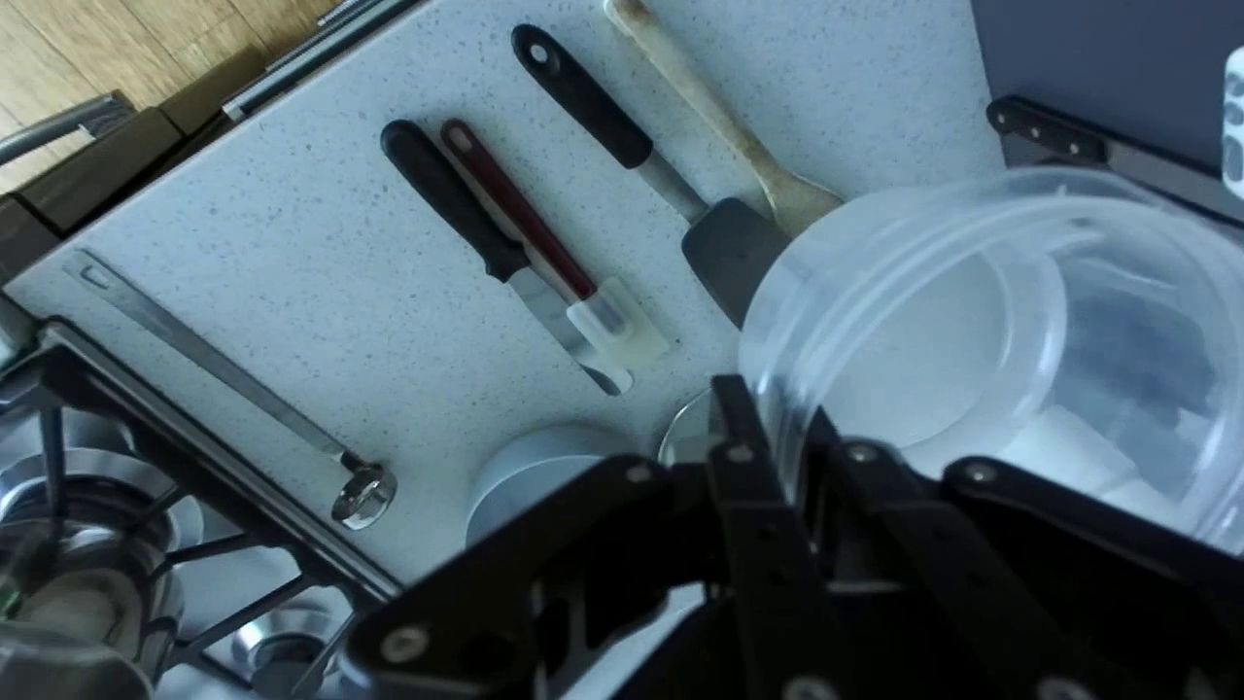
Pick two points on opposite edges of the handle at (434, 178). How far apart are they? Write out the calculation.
Actual size ≈ 13.3 cm
Endpoints: (388, 125), (515, 272)
Size in the image = √((515 − 388)² + (272 − 125)²) = 194 px
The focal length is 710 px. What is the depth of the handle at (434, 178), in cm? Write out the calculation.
Distance from the camera = focal length × actual size ÷ size in the image = 710 × 13.3 ÷ 194 = 48.7 cm
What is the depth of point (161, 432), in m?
0.523
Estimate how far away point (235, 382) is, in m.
0.540
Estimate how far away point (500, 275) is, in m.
0.532
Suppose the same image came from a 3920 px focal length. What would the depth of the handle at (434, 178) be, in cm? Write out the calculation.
Distance from the camera = focal length × actual size ÷ size in the image = 3920 × 13.3 ÷ 194 = 268.7 cm
